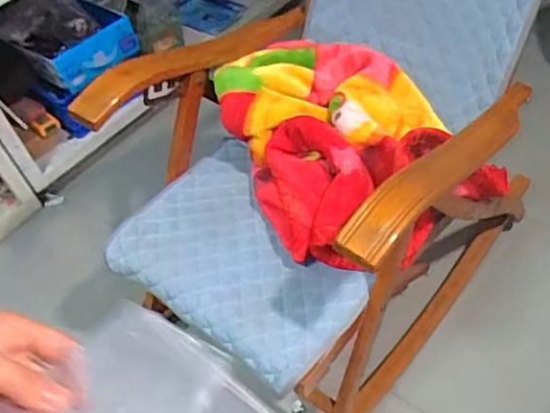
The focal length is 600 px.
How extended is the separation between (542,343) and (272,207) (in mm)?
964

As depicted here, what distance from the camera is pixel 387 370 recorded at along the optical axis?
1.242 metres

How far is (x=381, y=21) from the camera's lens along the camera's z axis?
121.7 centimetres

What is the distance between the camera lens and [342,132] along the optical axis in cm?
106.6

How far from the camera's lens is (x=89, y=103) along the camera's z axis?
98.5 centimetres

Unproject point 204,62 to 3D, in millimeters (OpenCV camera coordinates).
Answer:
(-119, -252, 1095)

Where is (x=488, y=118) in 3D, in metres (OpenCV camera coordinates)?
(0.363, -0.150, 0.987)

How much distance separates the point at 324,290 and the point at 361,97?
377 mm

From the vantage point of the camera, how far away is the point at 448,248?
53.21 inches

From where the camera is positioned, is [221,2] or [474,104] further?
[221,2]

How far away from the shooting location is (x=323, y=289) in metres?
0.966

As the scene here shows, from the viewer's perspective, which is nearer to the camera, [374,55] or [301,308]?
[301,308]

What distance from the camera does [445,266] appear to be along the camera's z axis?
134.8cm

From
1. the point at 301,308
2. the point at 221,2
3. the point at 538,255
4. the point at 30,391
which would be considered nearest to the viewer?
the point at 30,391

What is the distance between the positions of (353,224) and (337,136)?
0.288 meters

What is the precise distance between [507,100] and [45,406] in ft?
2.967

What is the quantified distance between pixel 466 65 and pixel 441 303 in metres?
0.521

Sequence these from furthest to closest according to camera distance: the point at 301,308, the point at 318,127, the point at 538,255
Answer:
the point at 538,255
the point at 318,127
the point at 301,308

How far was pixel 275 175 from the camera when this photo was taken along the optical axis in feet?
3.462

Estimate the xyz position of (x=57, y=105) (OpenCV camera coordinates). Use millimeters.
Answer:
(-554, -259, 1651)

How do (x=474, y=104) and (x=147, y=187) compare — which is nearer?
(x=474, y=104)

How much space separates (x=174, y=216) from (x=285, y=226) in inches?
9.05

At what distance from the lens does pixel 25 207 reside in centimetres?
166.4
